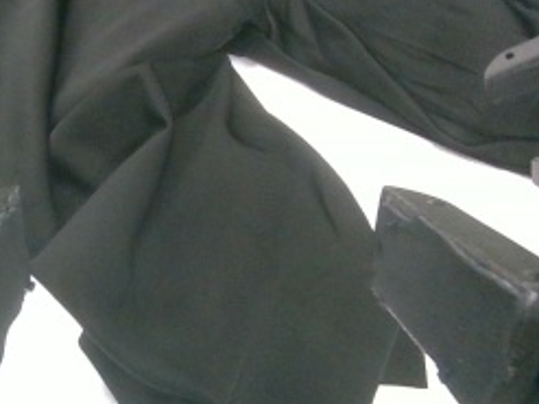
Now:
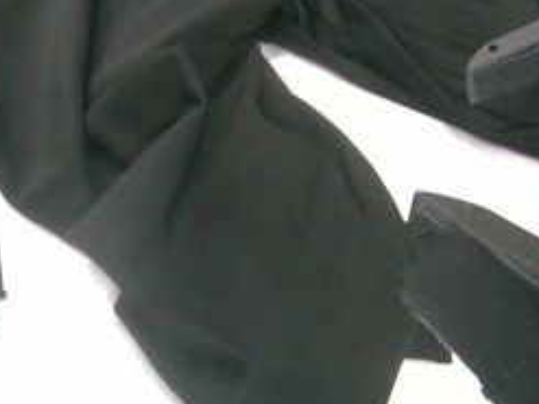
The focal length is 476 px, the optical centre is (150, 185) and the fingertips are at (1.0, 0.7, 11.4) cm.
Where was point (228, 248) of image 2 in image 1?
[197, 275]
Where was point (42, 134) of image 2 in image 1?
[3, 158]
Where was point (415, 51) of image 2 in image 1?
[388, 63]
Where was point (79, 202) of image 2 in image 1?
[42, 230]
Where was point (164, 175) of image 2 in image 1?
[130, 199]
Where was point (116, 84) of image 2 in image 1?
[80, 104]
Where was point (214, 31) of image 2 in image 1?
[182, 48]
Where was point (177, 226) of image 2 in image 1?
[143, 253]
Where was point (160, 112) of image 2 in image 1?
[125, 134]
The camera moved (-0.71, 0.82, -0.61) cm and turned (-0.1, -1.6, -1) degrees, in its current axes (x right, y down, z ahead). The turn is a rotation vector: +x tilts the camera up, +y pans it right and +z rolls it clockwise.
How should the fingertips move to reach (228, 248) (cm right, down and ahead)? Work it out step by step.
Same point in image 1: (197, 275)
Lens distortion: small
Corrected for the turn = (197, 275) rotated by (0.1, 1.6, 1) degrees = (209, 275)
Parallax in y = 275 - 248 = 27 px
Pixels from centre = 275 - 185 = 90 px
Depth = (focal length * move down - pixels from centre * move ahead) / parallax = (476 * 0.82 - 90 * (-0.61)) / 27 = (390.32 - (-54.9)) / 27 = 445.22 / 27 = 16.5 cm
Right of the camera = (x - centre x) * depth / focal length = (228 - 150) * 16.5 / 476 = 2.7 cm
Down from the camera = (y - centre y) * depth / focal length = (248 - 185) * 16.5 / 476 = 2.2 cm
Offset = (right, down, depth) - fingertips = (2.7, 2.2, 16.5) - (1.0, 0.7, 11.4) = (1.7, 1.5, 5.1) cm
Would the fingertips close on that exact spot? no
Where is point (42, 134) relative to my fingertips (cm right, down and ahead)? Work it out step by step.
Same point in image 1: (3, 158)
Lens distortion: small
Corrected for the turn = (3, 158) rotated by (0.1, 1.6, 1) degrees = (18, 155)
Parallax in x = 18 - 42 = -24 px
Pixels from centre = 18 - 150 = -132 px
Depth = (focal length * move right - pixels from centre * move ahead) / parallax = (476 * (-0.71) - (-132) * (-0.61)) / (-24) = (-337.96 - 80.52) / (-24) = -418.48 / (-24) = 17.4 cm
Right of the camera = (x - centre x) * depth / focal length = (42 - 150) * 17.4 / 476 = -3.9 cm
Down from the camera = (y - centre y) * depth / focal length = (134 - 185) * 17.4 / 476 = -1.9 cm
Offset = (right, down, depth) - fingertips = (-3.9, -1.9, 17.4) - (1.0, 0.7, 11.4) = (-4.9, -2.6, 6.0) cm
Would the fingertips close on that exact spot? no
